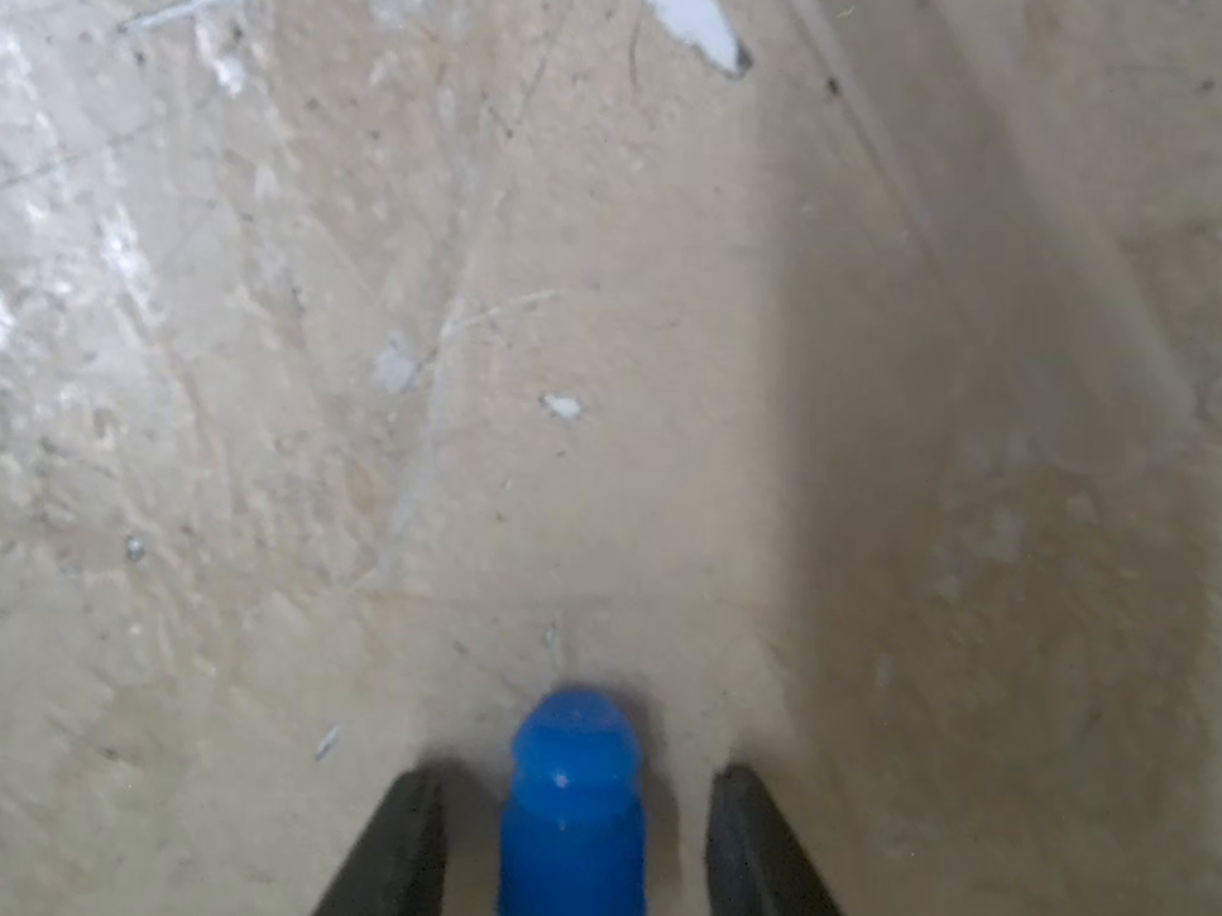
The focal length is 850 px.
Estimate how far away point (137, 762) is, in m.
0.093
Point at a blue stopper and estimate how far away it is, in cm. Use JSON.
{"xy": [575, 823], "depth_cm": 8.5}
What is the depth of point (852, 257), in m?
0.092
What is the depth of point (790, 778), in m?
0.102
